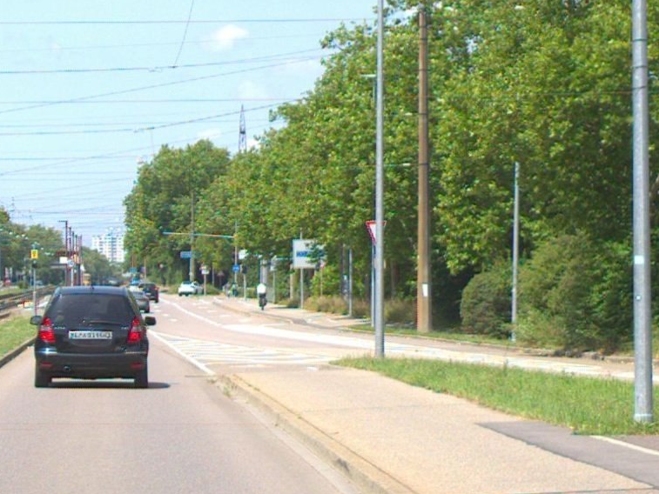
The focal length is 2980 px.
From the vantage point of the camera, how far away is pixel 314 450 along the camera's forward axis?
2743 cm

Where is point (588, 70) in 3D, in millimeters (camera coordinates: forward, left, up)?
(75363, -6455, 4387)

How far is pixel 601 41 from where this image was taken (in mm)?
73056

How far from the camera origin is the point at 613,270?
79.3 m

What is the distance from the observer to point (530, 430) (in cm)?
2706

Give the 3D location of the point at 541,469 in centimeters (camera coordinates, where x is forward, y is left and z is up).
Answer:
(2185, -155, -161)

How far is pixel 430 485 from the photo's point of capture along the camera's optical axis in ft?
67.8

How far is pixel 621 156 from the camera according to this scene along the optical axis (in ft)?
260

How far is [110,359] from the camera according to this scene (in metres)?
44.6

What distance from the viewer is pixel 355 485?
22.9 m

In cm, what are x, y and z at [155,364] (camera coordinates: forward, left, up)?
(4462, 260, -175)

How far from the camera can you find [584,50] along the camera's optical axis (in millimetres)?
74196
